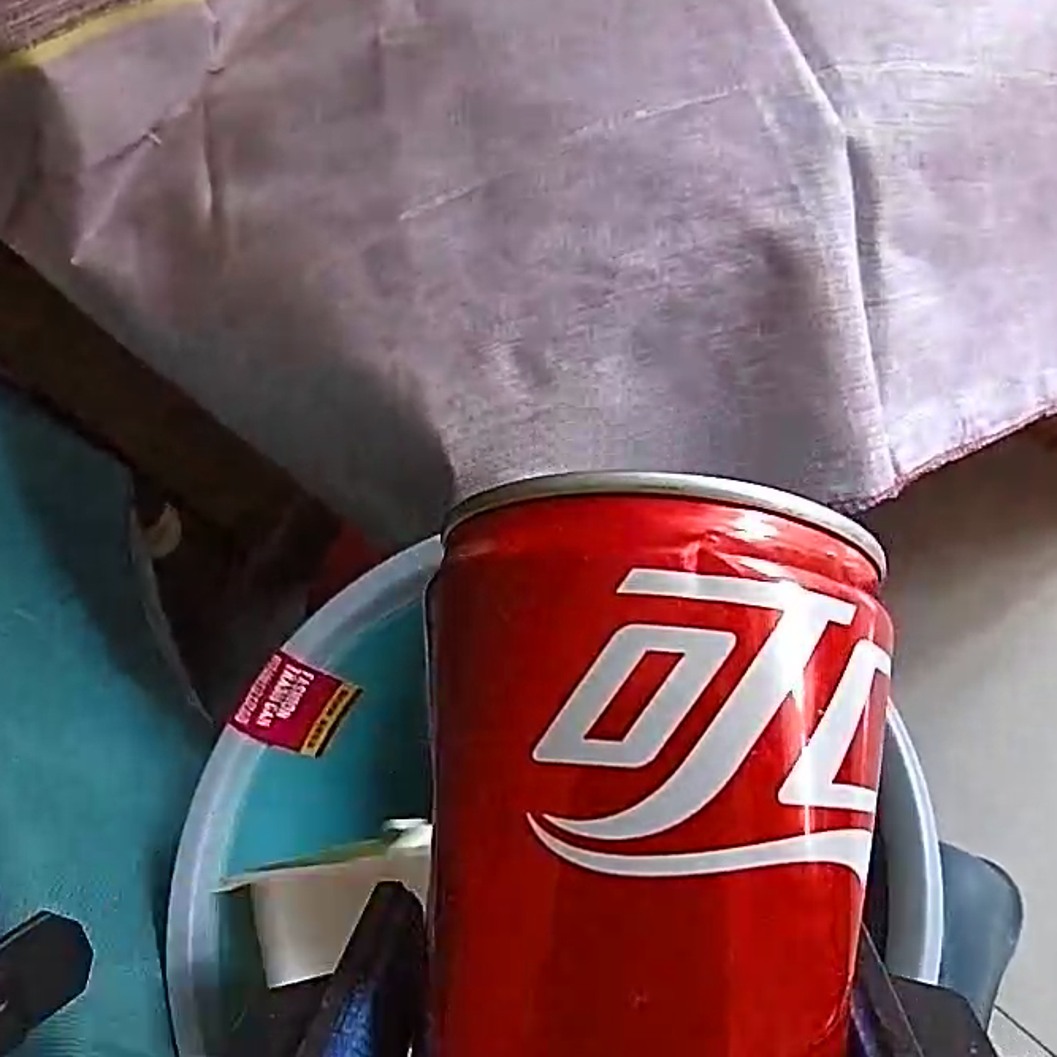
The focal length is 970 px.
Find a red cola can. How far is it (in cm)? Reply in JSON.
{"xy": [655, 655], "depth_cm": 8.7}
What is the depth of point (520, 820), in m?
0.089
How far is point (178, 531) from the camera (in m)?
0.673
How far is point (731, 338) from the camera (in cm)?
29.3
